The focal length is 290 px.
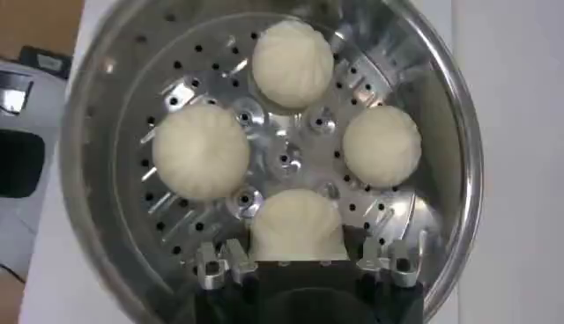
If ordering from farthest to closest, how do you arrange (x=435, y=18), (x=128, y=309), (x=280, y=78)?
(x=435, y=18)
(x=280, y=78)
(x=128, y=309)

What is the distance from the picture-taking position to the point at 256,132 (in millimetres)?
259

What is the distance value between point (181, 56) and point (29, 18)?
1.175 meters

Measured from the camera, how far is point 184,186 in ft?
0.671

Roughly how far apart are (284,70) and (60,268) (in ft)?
1.119

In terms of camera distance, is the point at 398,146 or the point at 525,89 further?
the point at 525,89

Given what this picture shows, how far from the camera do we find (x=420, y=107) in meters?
0.262

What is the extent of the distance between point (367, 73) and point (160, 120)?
0.203 m

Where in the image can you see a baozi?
(297, 227)

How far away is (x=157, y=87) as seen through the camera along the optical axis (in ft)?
0.800

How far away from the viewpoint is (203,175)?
0.200 m

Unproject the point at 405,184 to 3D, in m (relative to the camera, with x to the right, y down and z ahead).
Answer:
(0.118, 0.018, 0.277)

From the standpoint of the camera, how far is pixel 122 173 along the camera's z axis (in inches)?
8.79

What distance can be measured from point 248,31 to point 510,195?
516 mm

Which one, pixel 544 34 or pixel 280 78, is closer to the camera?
pixel 280 78

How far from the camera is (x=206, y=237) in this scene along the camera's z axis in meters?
0.237

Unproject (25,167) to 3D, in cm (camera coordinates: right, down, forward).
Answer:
(-67.4, 0.4, 73.9)

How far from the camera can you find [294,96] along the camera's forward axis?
0.242m
